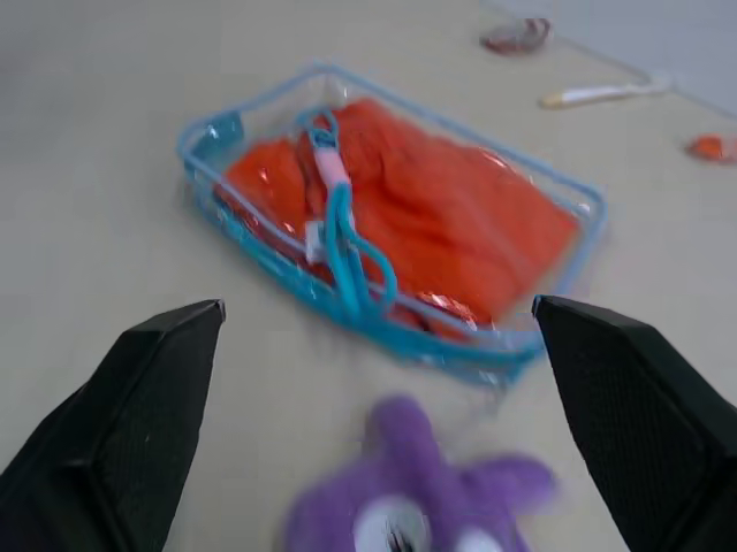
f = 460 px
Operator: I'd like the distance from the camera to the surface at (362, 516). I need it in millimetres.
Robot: 174 mm
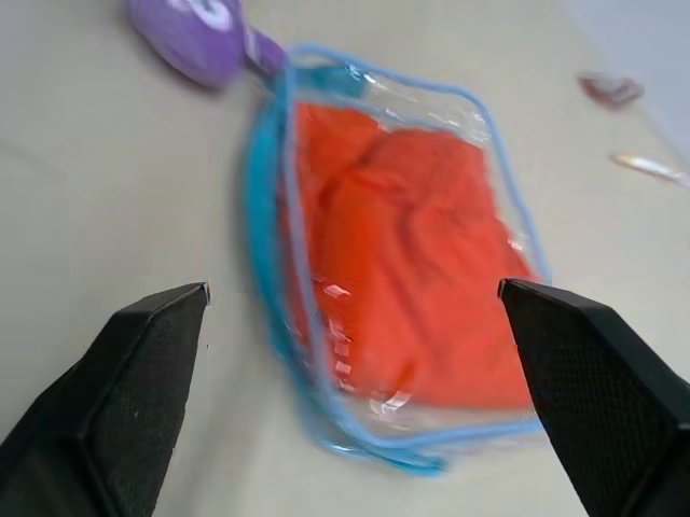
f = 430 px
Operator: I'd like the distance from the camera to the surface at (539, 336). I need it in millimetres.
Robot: 86 mm
